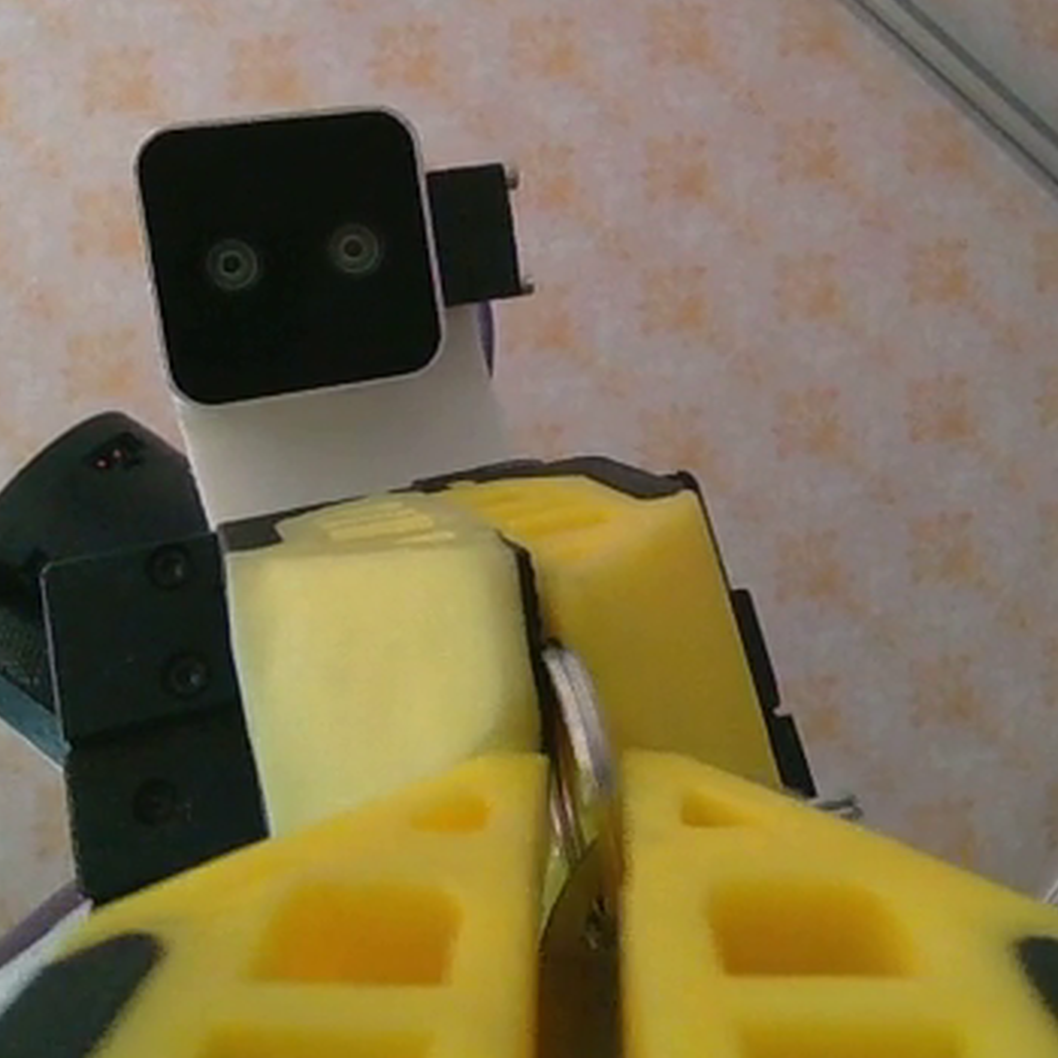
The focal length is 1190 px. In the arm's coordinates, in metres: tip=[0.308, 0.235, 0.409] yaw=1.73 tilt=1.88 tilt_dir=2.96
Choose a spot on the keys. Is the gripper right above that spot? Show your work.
Keys: pixel (575, 769)
Where the gripper would land: (591, 806)
Error right in the picture ≈ 0.002 m
Error up in the picture ≈ -0.002 m
Picture right, in the arm's axes = (cos(yaw), sin(yaw)) = (cos(1.73), sin(1.73)) = (-0.159, 0.987)
Picture up, in the arm's axes = (-sin(yaw), cos(yaw)) = (-0.987, -0.159)
Move = error right × picture right + error up × picture up = 0.002 × (-0.159, 0.987) + (-0.002) × (-0.987, -0.159) = (0.002, 0.002) m
Target = tip + move = (0.308, 0.235) + (0.002, 0.002) = (0.310, 0.237) m
Distance to move = √(0.002² + 0.002²) = 0.003 m
Lined up (within 0.02 m)? 0.003 < 0.02, so yes
